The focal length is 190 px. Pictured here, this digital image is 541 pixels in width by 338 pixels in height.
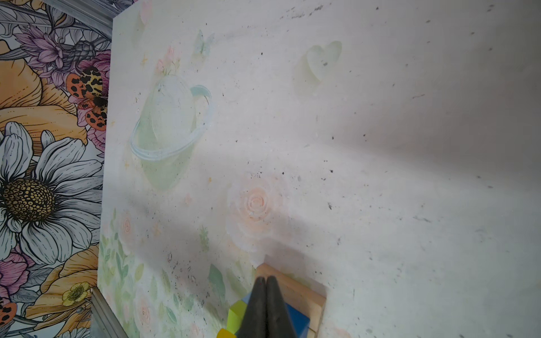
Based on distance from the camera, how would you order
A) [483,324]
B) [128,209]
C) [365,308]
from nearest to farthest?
[483,324], [365,308], [128,209]

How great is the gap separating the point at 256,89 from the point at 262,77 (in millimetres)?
15

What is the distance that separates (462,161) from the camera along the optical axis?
129 millimetres

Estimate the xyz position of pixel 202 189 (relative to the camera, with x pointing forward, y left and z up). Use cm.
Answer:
(28.4, 9.4, -1.5)

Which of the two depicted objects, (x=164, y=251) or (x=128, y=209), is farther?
(x=128, y=209)

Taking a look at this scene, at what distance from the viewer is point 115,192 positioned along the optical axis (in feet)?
1.58

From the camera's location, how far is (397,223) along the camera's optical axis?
149 millimetres

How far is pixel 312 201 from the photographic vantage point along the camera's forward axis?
18.8 cm

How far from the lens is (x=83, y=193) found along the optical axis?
535 millimetres

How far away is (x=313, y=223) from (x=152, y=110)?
368 millimetres

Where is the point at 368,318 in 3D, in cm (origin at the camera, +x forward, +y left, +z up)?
(16.0, -8.7, -11.1)

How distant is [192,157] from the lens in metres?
0.30

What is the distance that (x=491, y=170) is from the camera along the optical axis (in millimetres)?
121

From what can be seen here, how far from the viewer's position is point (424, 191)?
0.14 m

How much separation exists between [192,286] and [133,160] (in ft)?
0.96

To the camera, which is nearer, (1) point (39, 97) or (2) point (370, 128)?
(2) point (370, 128)

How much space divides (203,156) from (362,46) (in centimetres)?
22.5
